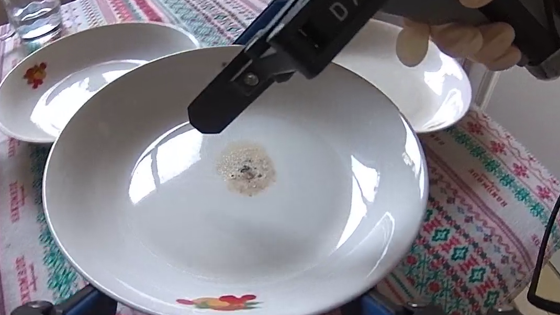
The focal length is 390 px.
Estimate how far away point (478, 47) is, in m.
0.156
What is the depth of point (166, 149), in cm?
20.6
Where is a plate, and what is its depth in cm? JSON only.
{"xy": [270, 220], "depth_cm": 17.7}
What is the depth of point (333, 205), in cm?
17.6
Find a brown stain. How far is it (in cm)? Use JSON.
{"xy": [247, 168], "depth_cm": 19.5}
